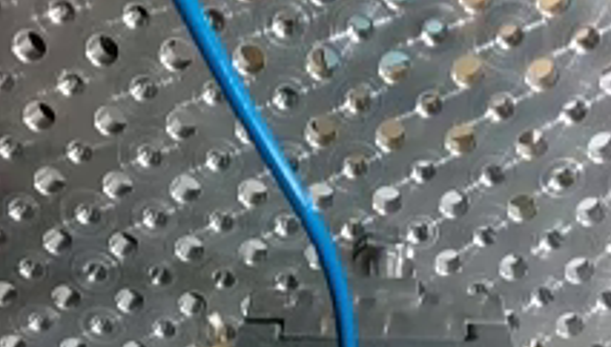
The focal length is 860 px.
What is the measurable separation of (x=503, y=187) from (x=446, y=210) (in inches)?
0.72

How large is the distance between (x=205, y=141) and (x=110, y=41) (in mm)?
38

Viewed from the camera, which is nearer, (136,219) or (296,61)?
(296,61)

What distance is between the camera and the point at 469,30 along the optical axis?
0.769ft

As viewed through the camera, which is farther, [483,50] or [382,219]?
[382,219]

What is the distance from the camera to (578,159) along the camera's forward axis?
0.24 m

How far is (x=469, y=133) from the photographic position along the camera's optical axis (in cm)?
24.8

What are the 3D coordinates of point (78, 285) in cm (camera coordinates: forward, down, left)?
(27.8, 3.6, 7.2)

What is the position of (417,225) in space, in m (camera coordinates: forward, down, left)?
(0.259, 0.016, -0.034)

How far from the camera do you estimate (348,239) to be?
0.861 feet

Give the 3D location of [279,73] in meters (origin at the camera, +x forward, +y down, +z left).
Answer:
(0.244, -0.028, 0.007)

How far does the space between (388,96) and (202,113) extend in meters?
0.05

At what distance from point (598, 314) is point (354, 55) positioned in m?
0.11

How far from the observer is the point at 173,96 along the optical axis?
25.0 cm

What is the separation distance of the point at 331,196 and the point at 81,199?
7.5 centimetres

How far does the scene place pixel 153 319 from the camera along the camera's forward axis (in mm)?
281

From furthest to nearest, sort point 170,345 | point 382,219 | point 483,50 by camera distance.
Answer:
1. point 170,345
2. point 382,219
3. point 483,50

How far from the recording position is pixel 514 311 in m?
0.27

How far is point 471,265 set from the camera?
0.860ft

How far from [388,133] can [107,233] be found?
9.2cm

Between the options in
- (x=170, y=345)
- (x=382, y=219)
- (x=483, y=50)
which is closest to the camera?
(x=483, y=50)

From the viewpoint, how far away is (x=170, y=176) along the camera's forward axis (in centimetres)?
26.0
